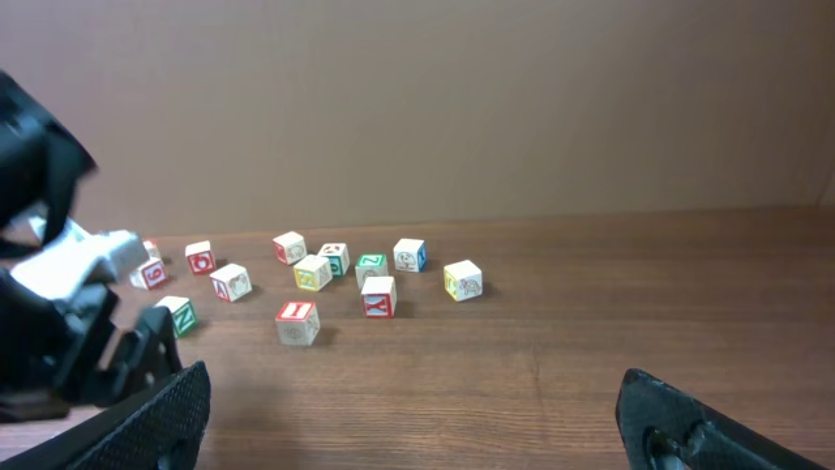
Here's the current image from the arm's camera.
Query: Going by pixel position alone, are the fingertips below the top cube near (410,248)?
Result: Yes.
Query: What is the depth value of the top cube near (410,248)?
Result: I'd estimate 501 millimeters.
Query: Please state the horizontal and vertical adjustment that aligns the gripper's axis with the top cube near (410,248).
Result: Move the gripper 6 millimeters to the left and 153 millimeters down.
